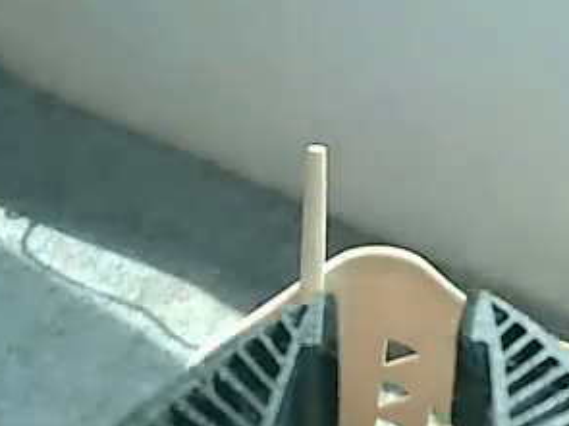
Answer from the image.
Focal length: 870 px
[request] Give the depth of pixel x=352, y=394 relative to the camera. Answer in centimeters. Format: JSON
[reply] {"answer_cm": 24.2}
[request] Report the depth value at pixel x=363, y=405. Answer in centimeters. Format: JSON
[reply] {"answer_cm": 24.4}
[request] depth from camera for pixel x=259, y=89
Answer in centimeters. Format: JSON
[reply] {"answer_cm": 50.7}
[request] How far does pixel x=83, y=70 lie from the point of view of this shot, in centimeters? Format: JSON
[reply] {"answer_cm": 59.4}
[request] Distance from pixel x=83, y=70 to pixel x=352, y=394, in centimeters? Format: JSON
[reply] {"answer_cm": 40.9}
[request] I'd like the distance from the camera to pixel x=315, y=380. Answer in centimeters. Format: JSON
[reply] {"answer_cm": 12.0}
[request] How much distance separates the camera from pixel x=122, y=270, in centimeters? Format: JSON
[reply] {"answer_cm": 46.1}
